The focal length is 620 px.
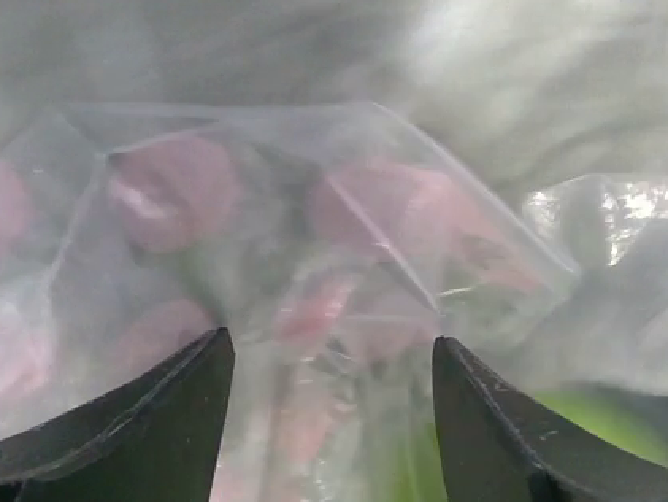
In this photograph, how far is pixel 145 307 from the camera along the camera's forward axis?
0.14 metres

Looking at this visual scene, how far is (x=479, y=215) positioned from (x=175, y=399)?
94 millimetres

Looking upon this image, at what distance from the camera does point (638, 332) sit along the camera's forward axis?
7.95 inches

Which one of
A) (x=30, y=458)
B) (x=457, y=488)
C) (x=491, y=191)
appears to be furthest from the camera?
(x=491, y=191)

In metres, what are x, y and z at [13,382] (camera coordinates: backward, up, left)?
(-0.136, -0.029, 0.070)

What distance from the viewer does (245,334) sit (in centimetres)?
15.2

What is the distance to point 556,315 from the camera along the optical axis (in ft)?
0.62

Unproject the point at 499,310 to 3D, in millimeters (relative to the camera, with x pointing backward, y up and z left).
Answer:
(-179, -17, -48)

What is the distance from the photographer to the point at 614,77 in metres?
0.16

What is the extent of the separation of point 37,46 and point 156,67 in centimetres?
1.9

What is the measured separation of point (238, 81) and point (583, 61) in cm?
8.7

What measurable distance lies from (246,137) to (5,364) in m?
0.07

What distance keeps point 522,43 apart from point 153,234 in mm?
93

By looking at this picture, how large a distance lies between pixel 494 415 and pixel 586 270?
0.11m

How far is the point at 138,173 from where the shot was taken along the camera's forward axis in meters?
0.12

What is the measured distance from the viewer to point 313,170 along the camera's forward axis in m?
0.14

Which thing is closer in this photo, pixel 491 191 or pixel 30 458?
pixel 30 458

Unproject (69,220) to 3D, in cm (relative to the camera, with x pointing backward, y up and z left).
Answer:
(-12.2, 0.6, 5.1)

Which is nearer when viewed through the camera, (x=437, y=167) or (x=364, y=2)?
(x=364, y=2)

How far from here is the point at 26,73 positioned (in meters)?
0.10

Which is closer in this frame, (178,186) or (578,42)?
(178,186)

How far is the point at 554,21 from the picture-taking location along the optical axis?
14.3 centimetres

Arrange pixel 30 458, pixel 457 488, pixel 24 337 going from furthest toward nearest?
1. pixel 24 337
2. pixel 457 488
3. pixel 30 458
